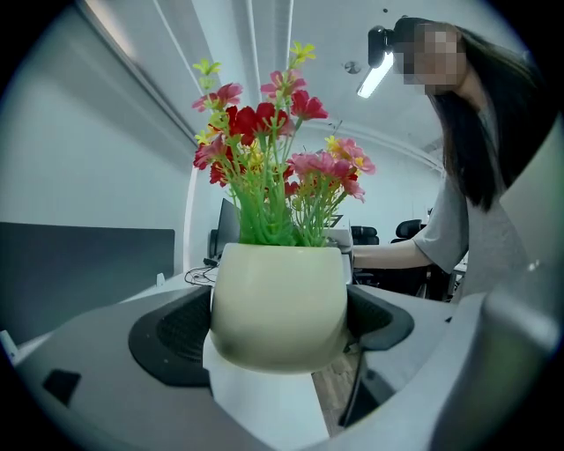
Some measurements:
Q: Is point (162,229) nearer than 25 cm to the camera or not? Answer yes or no.
A: No
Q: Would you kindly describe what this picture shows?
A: A gripper's dark pads are on either side of a cream pot of colourful flowers in an office-like room, while a long-haired person leans in on the right.
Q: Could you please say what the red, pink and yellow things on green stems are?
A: They are flowers, possibly artificial ones.
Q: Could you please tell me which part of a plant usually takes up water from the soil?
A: The roots usually take up water from the soil.
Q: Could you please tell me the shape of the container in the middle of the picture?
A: It is rounded, like a short, wide cup with a flat top.
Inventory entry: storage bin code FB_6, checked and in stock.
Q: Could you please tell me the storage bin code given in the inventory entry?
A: The code is FB_6.
Q: distance from camera to the pot at (278,305)? In cm, please.
A: ~6.4 cm
Q: How far does point (222,286) lie from the point of view of this shot? In cm, please.
A: ~7.5 cm
